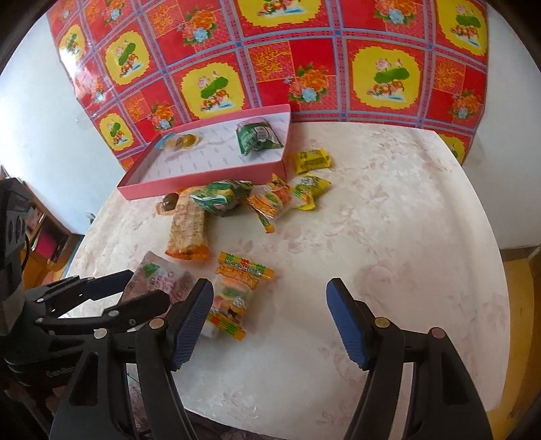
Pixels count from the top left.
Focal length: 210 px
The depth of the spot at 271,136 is 267 millimeters.
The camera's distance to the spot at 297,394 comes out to 111 millimeters.
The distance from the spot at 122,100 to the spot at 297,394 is 548 millimeters.
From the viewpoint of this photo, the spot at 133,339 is 64 millimeters away.
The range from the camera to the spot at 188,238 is 192 millimeters.
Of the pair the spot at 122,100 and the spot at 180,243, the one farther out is the spot at 122,100.
